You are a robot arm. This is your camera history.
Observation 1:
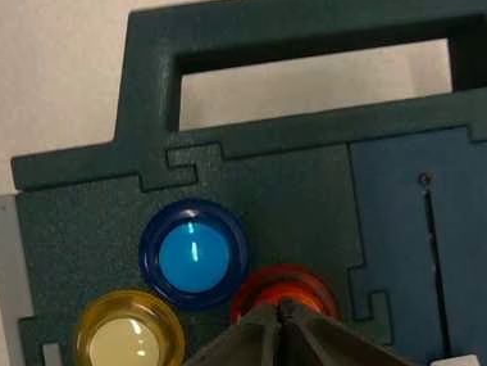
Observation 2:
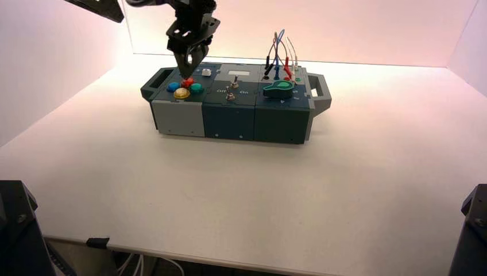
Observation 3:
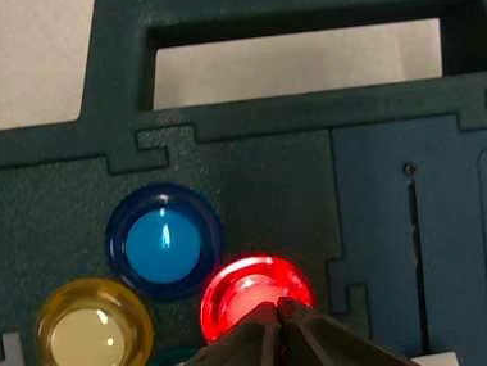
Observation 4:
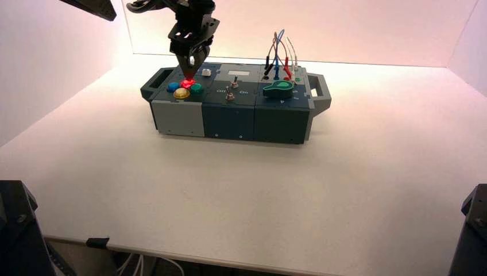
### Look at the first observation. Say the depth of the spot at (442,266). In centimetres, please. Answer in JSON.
{"estimate_cm": 16.6}

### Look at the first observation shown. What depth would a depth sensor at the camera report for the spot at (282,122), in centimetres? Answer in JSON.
{"estimate_cm": 16.5}

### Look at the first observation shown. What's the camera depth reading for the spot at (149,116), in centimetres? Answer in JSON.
{"estimate_cm": 16.5}

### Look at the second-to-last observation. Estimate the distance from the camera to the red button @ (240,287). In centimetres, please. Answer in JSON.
{"estimate_cm": 15.1}

